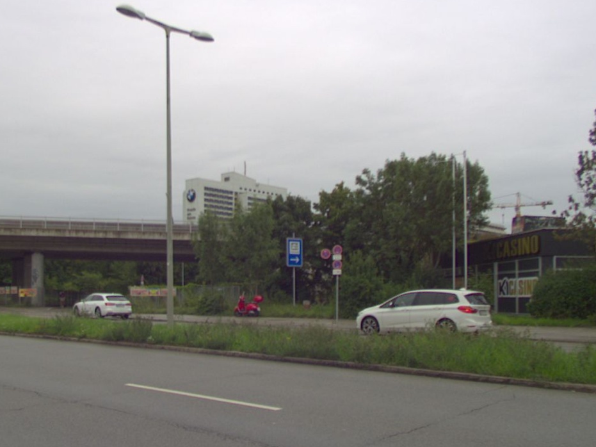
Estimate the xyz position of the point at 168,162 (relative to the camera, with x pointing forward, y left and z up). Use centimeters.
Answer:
(1698, 348, 160)

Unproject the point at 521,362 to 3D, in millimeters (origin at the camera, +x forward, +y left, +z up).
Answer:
(10125, -3319, -2065)

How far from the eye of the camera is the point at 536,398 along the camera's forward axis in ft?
28.5

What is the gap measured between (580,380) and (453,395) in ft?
5.67

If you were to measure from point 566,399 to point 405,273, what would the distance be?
28.4 metres

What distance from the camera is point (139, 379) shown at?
997 centimetres

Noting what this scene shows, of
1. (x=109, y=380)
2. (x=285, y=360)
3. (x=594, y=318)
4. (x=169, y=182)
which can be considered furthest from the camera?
(x=594, y=318)

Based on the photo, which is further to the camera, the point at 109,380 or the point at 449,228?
the point at 449,228

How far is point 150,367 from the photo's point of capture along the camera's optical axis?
11615 mm

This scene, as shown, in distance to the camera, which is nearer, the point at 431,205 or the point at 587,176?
the point at 587,176

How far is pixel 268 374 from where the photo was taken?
35.0ft

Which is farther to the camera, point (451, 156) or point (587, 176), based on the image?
point (451, 156)

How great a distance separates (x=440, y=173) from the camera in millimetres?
36223

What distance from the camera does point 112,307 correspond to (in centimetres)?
3356

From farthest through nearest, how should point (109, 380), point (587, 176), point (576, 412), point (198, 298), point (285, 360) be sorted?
1. point (198, 298)
2. point (587, 176)
3. point (285, 360)
4. point (109, 380)
5. point (576, 412)

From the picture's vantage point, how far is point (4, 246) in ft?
197

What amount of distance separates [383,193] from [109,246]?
3179cm

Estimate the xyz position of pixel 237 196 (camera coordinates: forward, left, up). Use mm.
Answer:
(38101, 3663, 1530)

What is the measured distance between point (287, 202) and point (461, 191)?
43.2 feet

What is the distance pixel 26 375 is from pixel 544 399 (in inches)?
311

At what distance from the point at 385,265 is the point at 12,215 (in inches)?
1473

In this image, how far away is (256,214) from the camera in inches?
1462

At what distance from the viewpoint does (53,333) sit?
1724 cm
